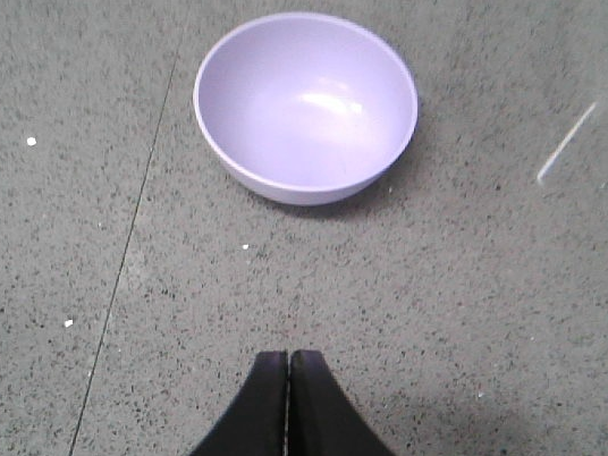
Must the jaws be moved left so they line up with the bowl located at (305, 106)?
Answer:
No.
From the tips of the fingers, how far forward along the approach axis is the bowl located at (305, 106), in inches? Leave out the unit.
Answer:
11.7
